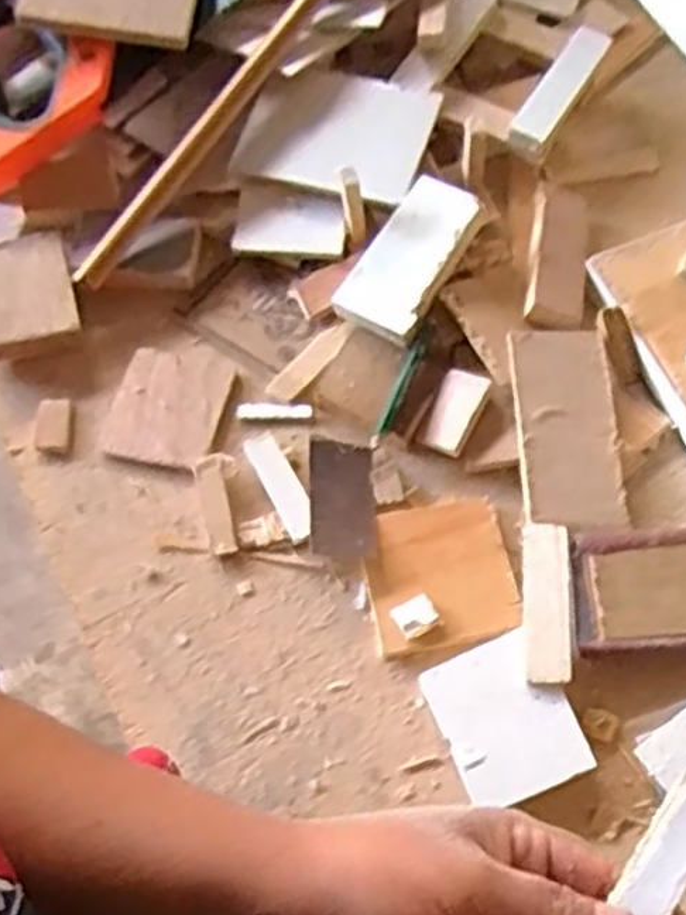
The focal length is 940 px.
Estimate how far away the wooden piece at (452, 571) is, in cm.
51.1
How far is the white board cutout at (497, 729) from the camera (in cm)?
47.9
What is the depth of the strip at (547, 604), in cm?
50.0
